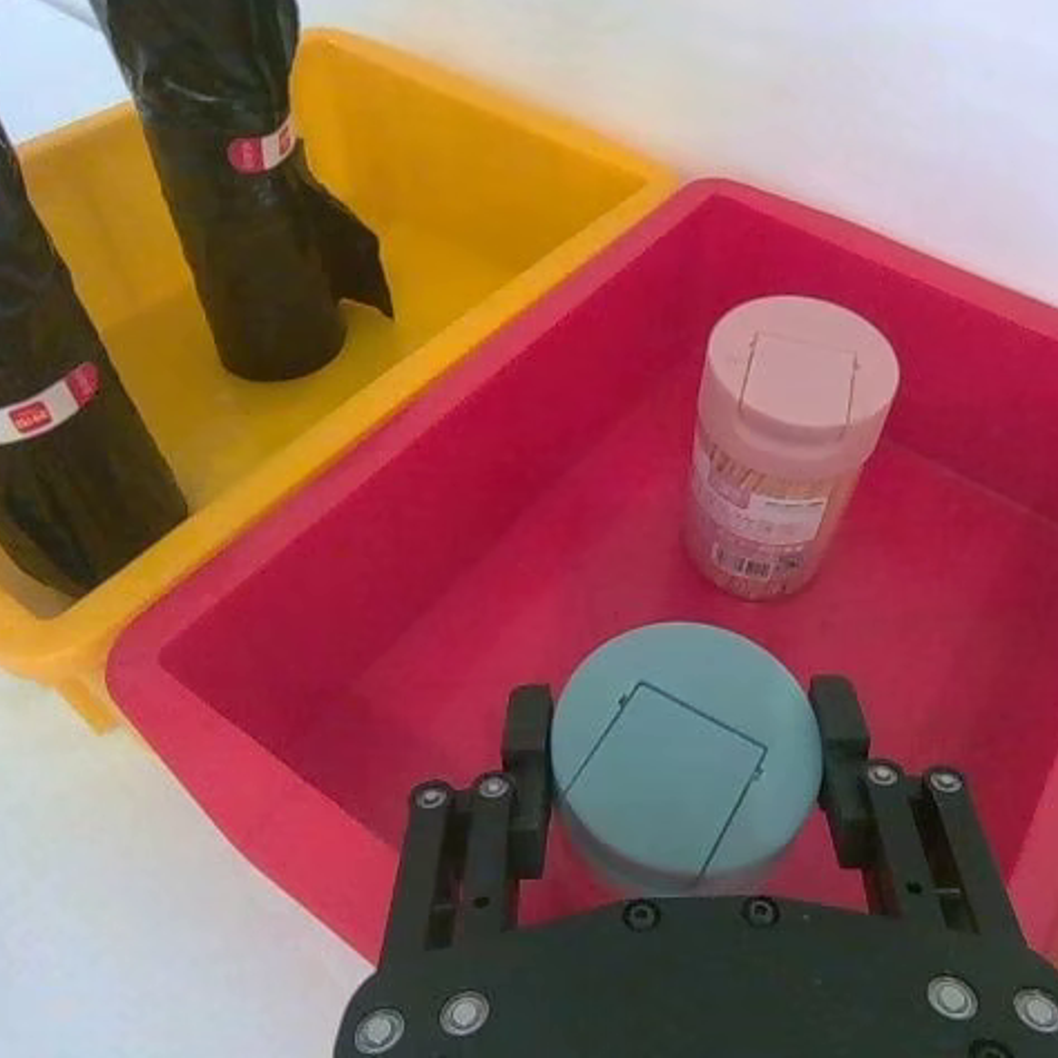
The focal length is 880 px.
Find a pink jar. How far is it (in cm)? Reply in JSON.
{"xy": [789, 456], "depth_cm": 21.8}
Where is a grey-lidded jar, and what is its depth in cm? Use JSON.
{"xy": [666, 757], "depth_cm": 15.3}
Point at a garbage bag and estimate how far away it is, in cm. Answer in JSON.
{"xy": [21, 414], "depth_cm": 20.3}
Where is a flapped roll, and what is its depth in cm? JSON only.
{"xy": [242, 210], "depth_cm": 26.5}
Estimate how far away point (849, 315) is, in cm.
23.3
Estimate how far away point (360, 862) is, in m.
0.154
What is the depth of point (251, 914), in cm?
21.5
